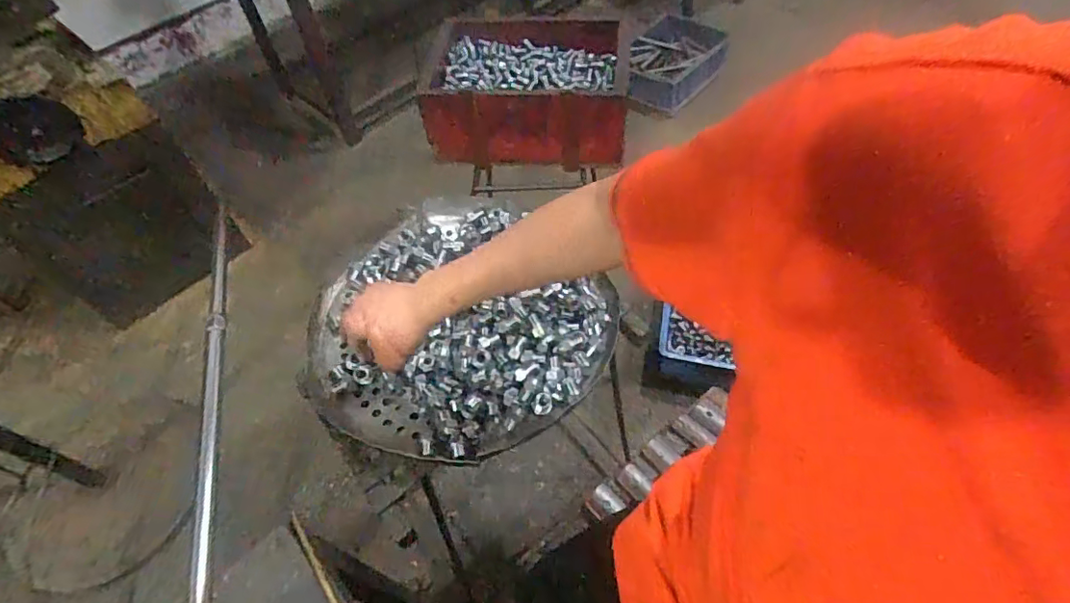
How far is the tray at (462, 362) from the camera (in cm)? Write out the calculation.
Opposite edges: (308, 332), (619, 332)
Physical size ≈ 39.6 cm
Apparent size = 619 − 308 = 311 px
Focal length ≈ 540 px
Depth = focal length × physical size / apparent size = 540 × 39.6 / 311 = 68.8 cm
